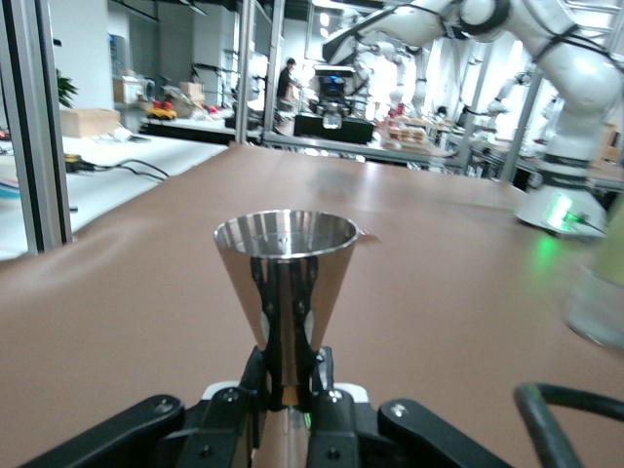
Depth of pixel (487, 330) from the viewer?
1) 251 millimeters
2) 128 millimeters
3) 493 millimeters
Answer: 3) 493 millimeters
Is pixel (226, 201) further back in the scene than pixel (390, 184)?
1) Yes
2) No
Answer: 2) No
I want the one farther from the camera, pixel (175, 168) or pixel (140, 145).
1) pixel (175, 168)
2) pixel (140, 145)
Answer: 2) pixel (140, 145)
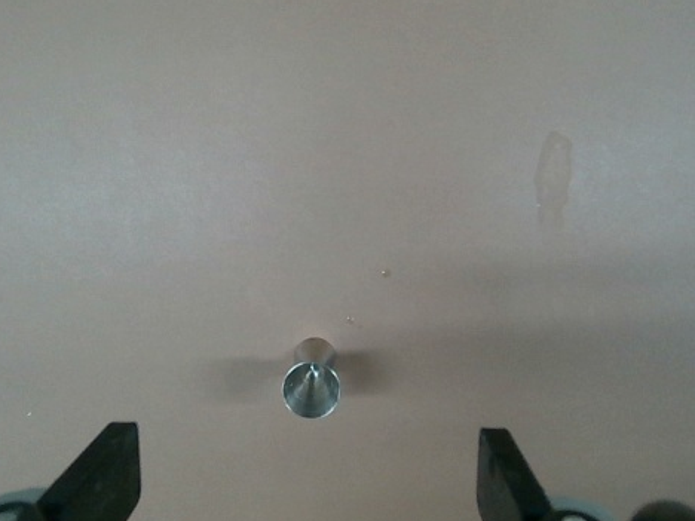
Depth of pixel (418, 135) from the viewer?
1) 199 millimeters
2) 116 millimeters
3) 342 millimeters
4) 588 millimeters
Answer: 4) 588 millimeters
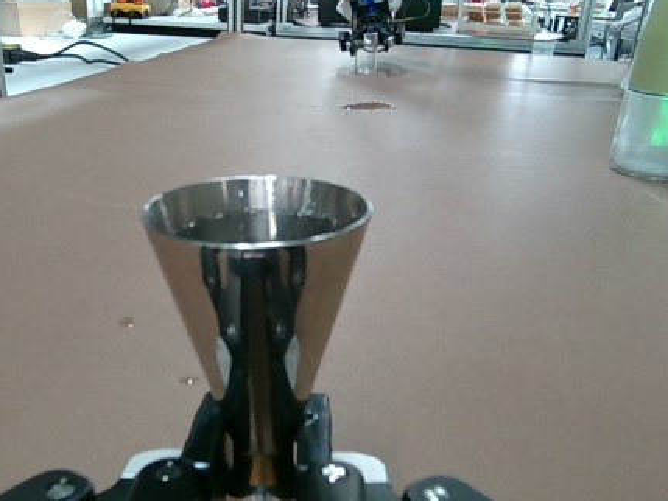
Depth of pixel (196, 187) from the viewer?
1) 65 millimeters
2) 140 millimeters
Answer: 2) 140 millimeters
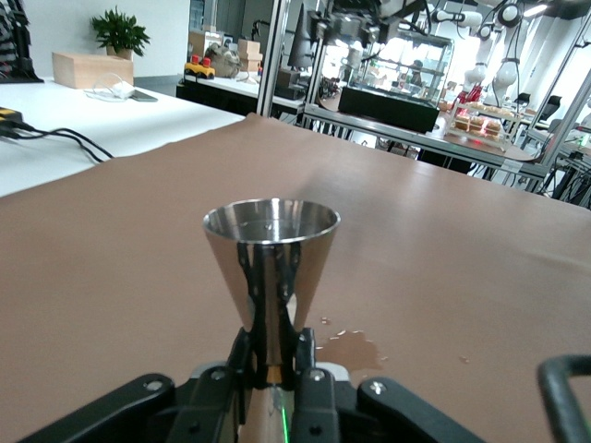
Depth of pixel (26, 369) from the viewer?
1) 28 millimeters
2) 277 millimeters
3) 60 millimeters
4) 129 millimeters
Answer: 2) 277 millimeters
